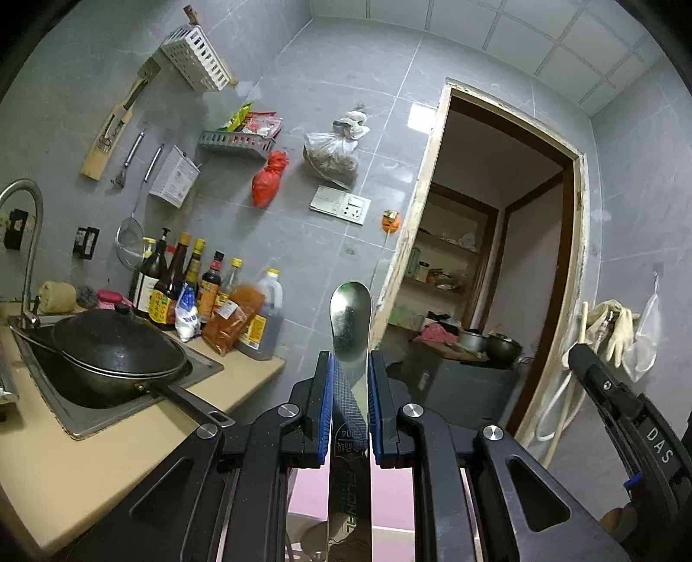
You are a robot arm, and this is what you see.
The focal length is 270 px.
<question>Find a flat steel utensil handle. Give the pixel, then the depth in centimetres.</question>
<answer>x=349, y=328, 13.1 cm</answer>
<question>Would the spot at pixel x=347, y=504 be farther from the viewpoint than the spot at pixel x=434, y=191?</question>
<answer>no</answer>
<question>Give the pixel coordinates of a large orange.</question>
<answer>This photo doesn't show any large orange.</answer>
